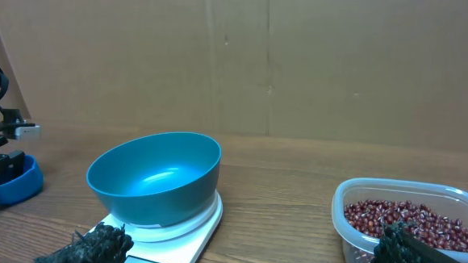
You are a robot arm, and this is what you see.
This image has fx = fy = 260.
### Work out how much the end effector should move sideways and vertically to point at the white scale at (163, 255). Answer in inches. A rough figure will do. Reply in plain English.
Roughly 4 inches to the left and 7 inches down.

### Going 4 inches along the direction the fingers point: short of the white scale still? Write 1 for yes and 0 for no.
1

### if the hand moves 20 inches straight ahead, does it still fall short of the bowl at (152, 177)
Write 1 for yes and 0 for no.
0

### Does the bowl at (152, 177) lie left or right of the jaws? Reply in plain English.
Left, judging by the image.

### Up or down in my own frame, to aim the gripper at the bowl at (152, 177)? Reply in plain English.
For pointing at the bowl at (152, 177), the required vertical shift in the end effector's frame is down.

